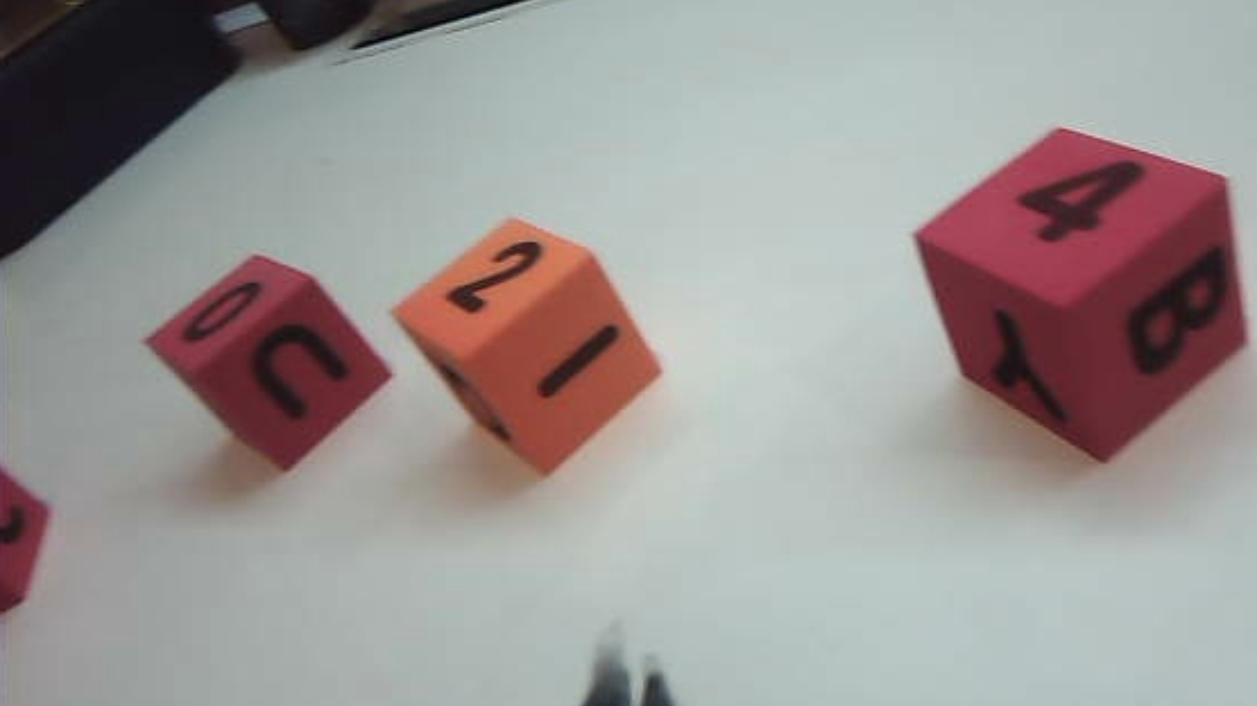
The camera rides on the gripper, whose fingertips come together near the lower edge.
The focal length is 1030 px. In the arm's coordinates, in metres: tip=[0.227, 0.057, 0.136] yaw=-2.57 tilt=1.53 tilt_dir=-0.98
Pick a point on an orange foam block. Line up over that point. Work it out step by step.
Orange foam block: at (531, 342)
Spot straight below the gripper: below the image
Gap right in the image: about -0.083 m
Gap up in the image: about 0.180 m
Image right, in the arm's axes = (cos(yaw), sin(yaw)) = (cos(-2.57), sin(-2.57)) = (-0.841, -0.541)
Image up, in the arm's axes = (-sin(yaw), cos(yaw)) = (0.541, -0.841)
Move = gap right * image right + gap up * image up = -0.083 * (-0.841, -0.541) + 0.180 * (0.541, -0.841) = (0.167, -0.106) m
Target = tip + move = (0.227, 0.057) + (0.167, -0.106) = (0.394, -0.049) m
Distance to move = sqrt(0.167^2 + (-0.106)^2) = 0.198 m
Lined up before the move (within 0.02 m)? 0.198 >= 0.02, so no
